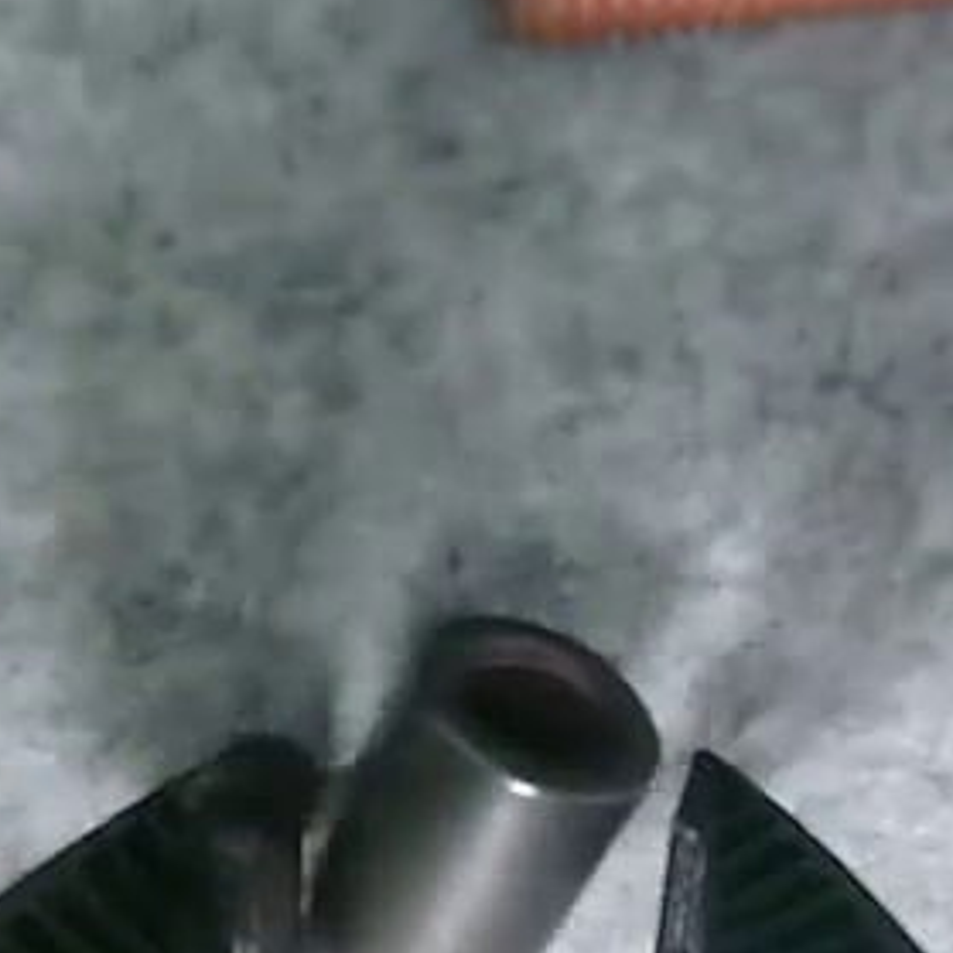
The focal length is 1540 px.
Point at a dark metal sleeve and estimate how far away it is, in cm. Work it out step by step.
Position in the image: (507, 766)
Opposite edges: (341, 790), (559, 925)
Size in pixels = √((559 − 341)² + (925 − 790)²) = 256 px
Actual size ≈ 1.7 cm
Depth = focal length × actual size ÷ size in pixels = 1540 × 1.7 ÷ 256 = 10.2 cm
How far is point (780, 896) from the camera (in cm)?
10.6
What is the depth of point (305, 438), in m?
0.100
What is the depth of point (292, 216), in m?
0.091
